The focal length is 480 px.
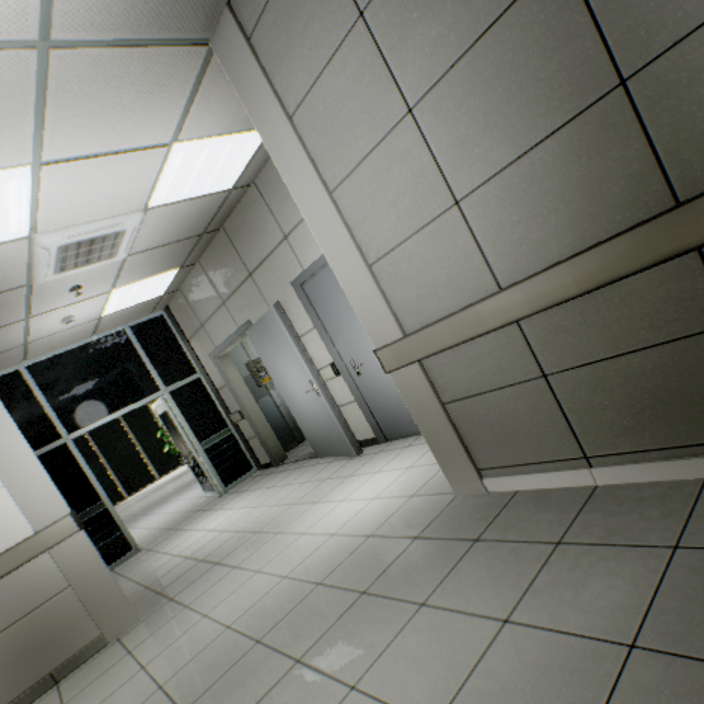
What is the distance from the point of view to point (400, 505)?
358 cm

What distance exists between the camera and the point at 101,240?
185 inches

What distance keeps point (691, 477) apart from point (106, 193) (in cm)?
447

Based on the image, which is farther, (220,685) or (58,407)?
(58,407)

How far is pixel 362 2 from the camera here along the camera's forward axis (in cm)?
239

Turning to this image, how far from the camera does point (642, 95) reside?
1.78 metres

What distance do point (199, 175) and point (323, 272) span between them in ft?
4.86

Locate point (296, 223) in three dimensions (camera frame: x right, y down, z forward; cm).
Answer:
(-59, -133, 527)

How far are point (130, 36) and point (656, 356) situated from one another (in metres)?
3.13

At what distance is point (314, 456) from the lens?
7.06 m

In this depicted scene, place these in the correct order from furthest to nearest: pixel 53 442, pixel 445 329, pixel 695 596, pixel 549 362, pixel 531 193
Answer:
pixel 53 442, pixel 445 329, pixel 549 362, pixel 531 193, pixel 695 596

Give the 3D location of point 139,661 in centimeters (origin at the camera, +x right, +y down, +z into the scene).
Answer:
(-153, 224, 332)

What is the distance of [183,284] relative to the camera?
769cm

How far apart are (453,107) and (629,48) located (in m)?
0.72

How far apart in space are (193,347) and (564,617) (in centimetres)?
763

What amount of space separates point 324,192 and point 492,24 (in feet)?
4.07

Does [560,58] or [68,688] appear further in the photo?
[68,688]

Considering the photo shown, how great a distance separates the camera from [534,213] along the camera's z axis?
2.20 m

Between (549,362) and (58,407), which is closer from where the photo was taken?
(549,362)

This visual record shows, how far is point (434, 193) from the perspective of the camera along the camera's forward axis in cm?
251

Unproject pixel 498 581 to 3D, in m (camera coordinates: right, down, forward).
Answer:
(0.67, 1.05, 2.12)

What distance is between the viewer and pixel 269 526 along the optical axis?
4.86m

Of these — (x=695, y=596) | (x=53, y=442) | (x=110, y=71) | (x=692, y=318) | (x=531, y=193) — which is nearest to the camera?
(x=695, y=596)
